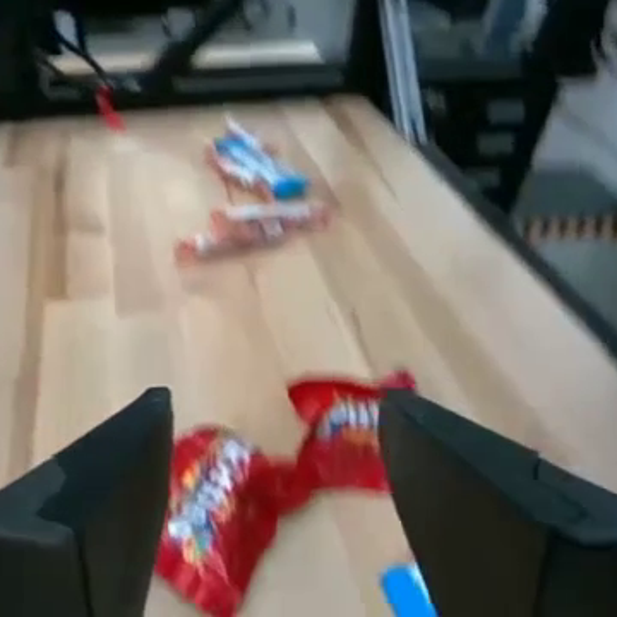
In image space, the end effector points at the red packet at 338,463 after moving down.
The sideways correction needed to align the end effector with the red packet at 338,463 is 4.0 cm to the right.
